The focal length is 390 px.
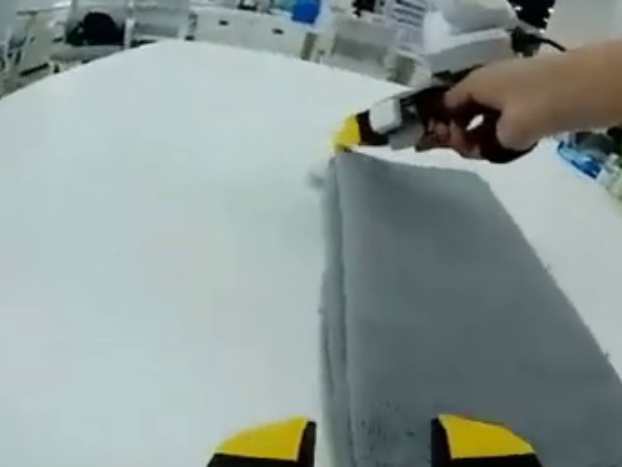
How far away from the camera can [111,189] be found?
27.6 cm

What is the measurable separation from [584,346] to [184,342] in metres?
0.231

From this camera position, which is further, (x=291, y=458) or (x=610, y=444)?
(x=610, y=444)

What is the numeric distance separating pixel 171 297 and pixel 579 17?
4009 millimetres

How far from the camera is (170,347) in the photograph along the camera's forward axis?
6.84 inches

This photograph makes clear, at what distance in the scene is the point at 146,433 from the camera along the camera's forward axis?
0.134 metres

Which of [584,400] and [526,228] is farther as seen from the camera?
[526,228]

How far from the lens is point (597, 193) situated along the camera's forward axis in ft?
2.127

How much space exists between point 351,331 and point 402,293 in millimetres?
45

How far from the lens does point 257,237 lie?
0.265 m

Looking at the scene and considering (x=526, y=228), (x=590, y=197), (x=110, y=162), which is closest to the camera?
(x=110, y=162)

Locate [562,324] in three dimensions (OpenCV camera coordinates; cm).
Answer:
(15.9, 5.9, 20.4)

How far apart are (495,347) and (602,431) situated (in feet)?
0.256

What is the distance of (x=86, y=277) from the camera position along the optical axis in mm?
196

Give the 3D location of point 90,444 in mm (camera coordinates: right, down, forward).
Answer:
(-95, 82, 121)

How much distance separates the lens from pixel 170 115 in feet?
1.418

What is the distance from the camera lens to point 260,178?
33.9 centimetres
